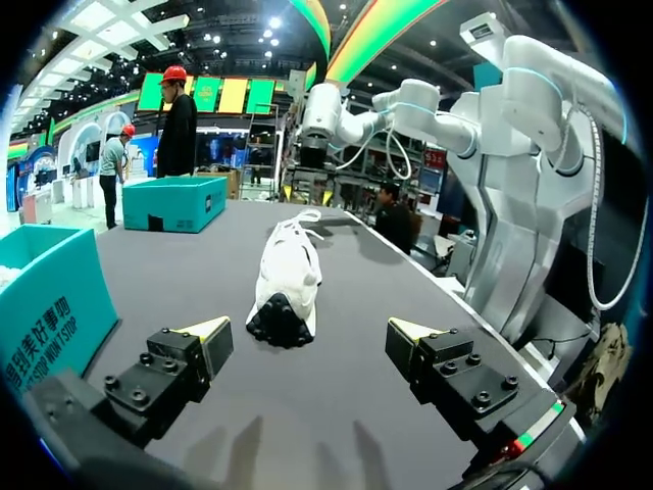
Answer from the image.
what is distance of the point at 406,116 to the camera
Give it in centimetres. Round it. roughly 49 cm
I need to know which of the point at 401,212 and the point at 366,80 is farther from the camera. the point at 366,80
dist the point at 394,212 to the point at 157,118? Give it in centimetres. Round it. roughly 615 cm
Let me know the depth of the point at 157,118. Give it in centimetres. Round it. roughly 380 cm
